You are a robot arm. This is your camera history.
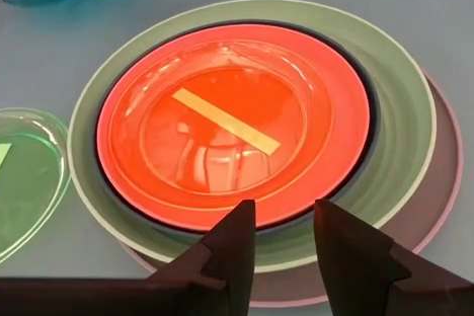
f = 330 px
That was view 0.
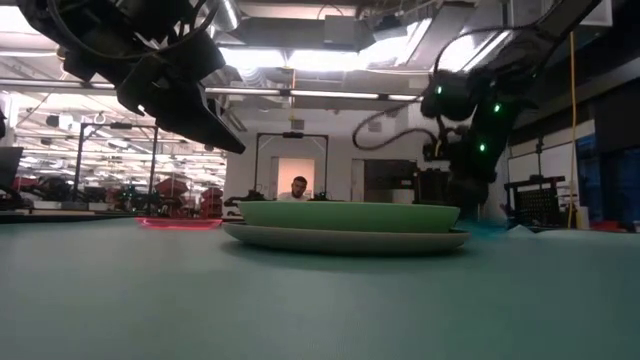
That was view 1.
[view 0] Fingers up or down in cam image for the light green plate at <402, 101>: up
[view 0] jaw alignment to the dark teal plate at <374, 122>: right 2.7 inches and up 0.1 inches
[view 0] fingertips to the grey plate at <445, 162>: 6.6 inches
